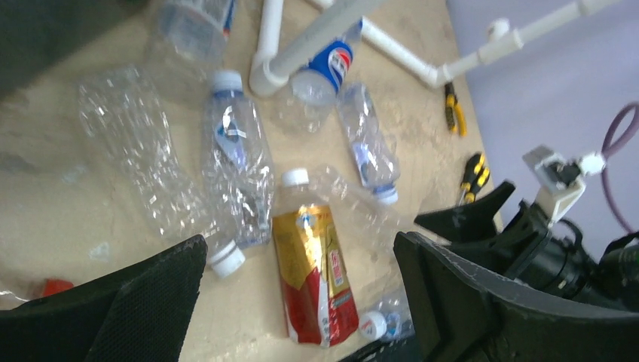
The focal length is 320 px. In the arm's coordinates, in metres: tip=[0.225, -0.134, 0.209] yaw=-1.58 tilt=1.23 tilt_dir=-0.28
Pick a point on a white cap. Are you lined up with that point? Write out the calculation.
White cap: at (227, 259)
Where the gripper would land if it went straight down: (182, 259)
Error right in the image ≈ 0.029 m
Error up in the image ≈ -0.002 m
Image right, in the arm's axes = (cos(yaw), sin(yaw)) = (cos(-1.58), sin(-1.58)) = (-0.009, -1.000)
Image up, in the arm's axes = (-sin(yaw), cos(yaw)) = (1.000, -0.009)
Move = error right · image right + error up · image up = 0.029 · (-0.009, -1.000) + (-0.002) · (1.000, -0.009) = (-0.002, -0.029) m
Goal = tip + move = (0.225, -0.134) + (-0.002, -0.029) = (0.223, -0.163) m
Distance to move = √((-0.002)² + (-0.029)²) = 0.029 m
Lined up (within 0.02 m)? 0.029 ≥ 0.02, so no
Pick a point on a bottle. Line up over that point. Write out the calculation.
Bottle: at (376, 160)
Where the gripper would land if it went straight down: (182, 259)
Error right in the image ≈ 0.236 m
Error up in the image ≈ 0.144 m
Image right, in the arm's axes = (cos(yaw), sin(yaw)) = (cos(-1.58), sin(-1.58)) = (-0.009, -1.000)
Image up, in the arm's axes = (-sin(yaw), cos(yaw)) = (1.000, -0.009)
Move = error right · image right + error up · image up = 0.236 · (-0.009, -1.000) + 0.144 · (1.000, -0.009) = (0.142, -0.237) m
Goal = tip + move = (0.225, -0.134) + (0.142, -0.237) = (0.367, -0.371) m
Distance to move = √(0.142² + (-0.237)²) = 0.276 m
Lined up to begin with (within 0.02 m)? 0.276 ≥ 0.02, so no
